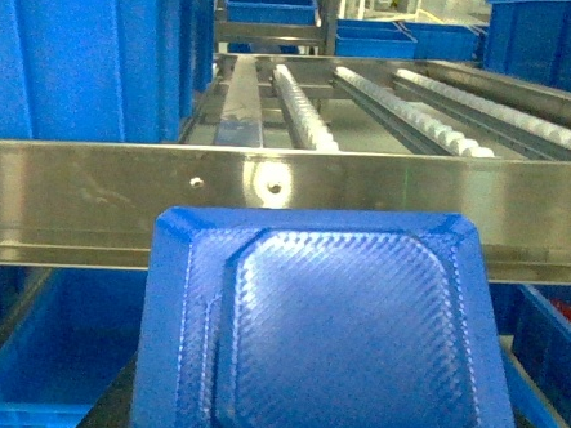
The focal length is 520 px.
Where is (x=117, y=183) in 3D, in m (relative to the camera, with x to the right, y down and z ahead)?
(-0.117, -0.021, 0.357)

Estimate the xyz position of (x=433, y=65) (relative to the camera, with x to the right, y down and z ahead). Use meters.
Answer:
(0.347, -0.351, 1.257)

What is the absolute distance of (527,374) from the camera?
3.413 ft

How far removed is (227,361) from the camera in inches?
2.35

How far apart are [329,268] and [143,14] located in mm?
322

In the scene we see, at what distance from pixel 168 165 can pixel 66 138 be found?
0.079 metres

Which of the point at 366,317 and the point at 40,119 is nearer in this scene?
the point at 366,317

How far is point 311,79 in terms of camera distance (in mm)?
1258

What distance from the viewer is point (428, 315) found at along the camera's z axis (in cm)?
6.5

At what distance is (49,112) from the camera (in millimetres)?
355

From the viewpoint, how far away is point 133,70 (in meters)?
0.352

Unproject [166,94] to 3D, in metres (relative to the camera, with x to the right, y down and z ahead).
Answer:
(-0.088, -0.088, 0.383)

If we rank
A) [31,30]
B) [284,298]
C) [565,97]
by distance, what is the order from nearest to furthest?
[284,298], [31,30], [565,97]

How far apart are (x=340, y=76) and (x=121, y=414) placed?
3.812 feet

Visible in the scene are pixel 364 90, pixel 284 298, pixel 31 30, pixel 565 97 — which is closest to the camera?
pixel 284 298

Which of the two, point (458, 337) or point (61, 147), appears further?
point (61, 147)

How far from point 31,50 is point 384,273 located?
1.134 feet

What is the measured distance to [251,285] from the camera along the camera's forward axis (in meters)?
0.063

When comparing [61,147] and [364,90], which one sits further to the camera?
[364,90]

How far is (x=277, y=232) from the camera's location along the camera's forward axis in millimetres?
65

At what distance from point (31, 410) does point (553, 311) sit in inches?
34.40

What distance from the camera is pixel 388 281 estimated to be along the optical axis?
0.065 meters

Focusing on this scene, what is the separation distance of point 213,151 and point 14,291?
3.239ft
